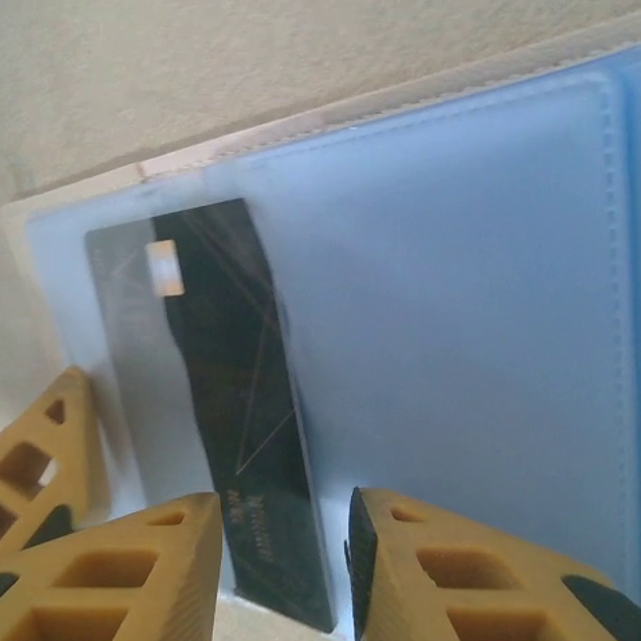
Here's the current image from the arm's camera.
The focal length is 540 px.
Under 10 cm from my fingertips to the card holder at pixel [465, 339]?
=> Yep
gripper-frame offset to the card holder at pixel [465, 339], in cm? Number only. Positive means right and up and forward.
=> 2.8, 3.2, 0.6
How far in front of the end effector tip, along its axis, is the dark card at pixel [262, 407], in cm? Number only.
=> 2.4
